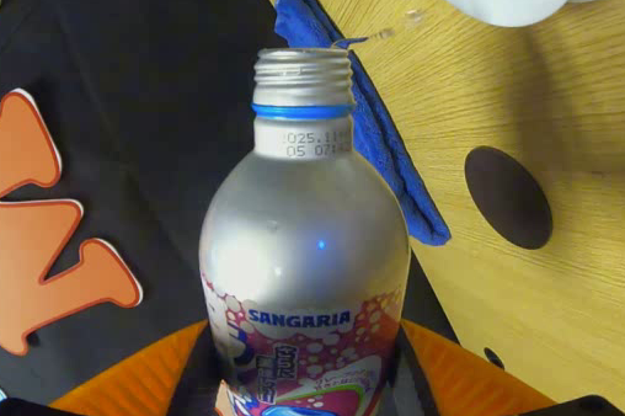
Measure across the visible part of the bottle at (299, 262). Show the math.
Actual span ≈ 5.6 cm
Opposite edges: (199, 262), (409, 262)
Span in the image = 409 - 199 = 210 px
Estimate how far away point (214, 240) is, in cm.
10.0
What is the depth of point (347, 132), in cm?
10.0
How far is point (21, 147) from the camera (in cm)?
49.5
